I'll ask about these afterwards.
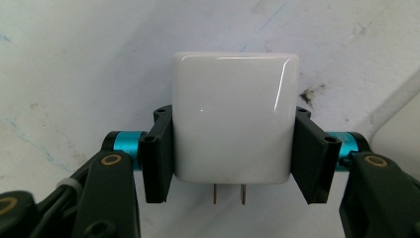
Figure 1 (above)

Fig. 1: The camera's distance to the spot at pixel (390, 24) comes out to 0.102 m.
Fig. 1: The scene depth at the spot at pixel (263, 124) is 0.072 m.
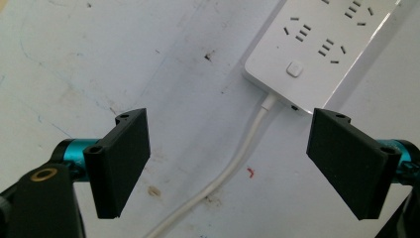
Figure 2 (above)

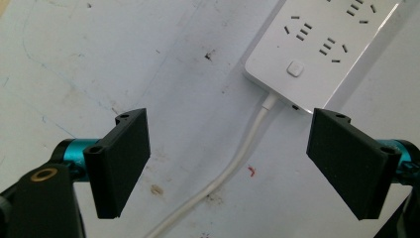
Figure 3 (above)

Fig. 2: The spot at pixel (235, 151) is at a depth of 0.238 m.
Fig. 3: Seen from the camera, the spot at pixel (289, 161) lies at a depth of 0.234 m.
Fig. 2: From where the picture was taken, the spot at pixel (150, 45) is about 0.246 m away.
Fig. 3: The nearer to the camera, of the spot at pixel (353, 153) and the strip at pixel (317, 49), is the spot at pixel (353, 153).
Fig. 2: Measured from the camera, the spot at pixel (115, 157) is 0.076 m away.
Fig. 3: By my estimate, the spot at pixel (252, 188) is 0.240 m from the camera.
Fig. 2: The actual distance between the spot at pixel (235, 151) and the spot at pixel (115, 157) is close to 0.175 m.
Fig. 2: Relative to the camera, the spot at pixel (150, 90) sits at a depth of 0.246 m.
